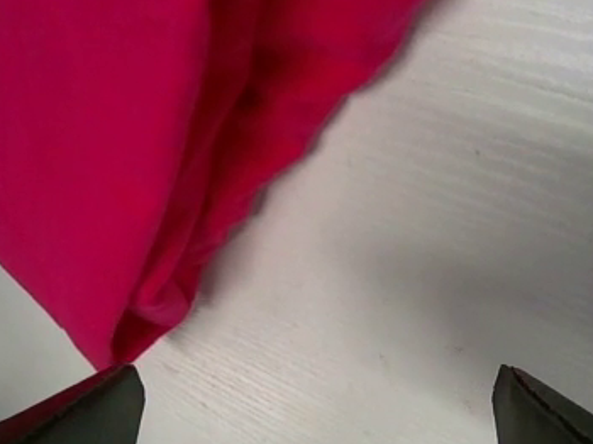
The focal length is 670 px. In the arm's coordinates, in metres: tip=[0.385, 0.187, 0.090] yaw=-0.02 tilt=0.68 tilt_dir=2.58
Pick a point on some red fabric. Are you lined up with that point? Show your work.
Red fabric: at (131, 55)
Where the gripper would land if it went straight down: (466, 254)
Offset right in the picture: about -0.086 m
Offset up in the picture: about 0.055 m
Picture right, in the arm's axes = (cos(yaw), sin(yaw)) = (cos(-0.02), sin(-0.02)) = (1.000, -0.020)
Picture up, in the arm's axes = (-sin(yaw), cos(yaw)) = (0.020, 1.000)
Move = offset right * picture right + offset up * picture up = -0.086 * (1.000, -0.020) + 0.055 * (0.020, 1.000) = (-0.085, 0.057) m
Target = tip + move = (0.385, 0.187) + (-0.085, 0.057) = (0.300, 0.244) m
Length of the move = sqrt((-0.085)^2 + 0.057^2) = 0.102 m
Lined up (within 0.02 m)? 0.102 >= 0.02, so no
